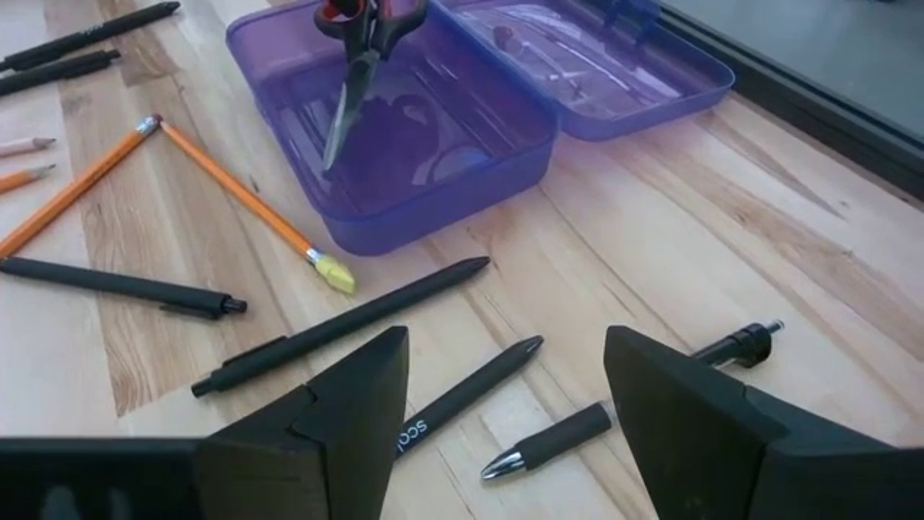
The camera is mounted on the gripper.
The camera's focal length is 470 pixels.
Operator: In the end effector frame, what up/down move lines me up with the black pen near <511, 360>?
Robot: 5.5 centimeters down
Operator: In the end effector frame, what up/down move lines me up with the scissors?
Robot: 8.9 centimeters up
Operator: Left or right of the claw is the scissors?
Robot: left
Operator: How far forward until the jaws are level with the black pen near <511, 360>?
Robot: 8.0 centimeters
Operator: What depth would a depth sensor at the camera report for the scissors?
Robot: 29.2 centimeters
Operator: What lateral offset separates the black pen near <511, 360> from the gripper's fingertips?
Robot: 0.9 centimeters right
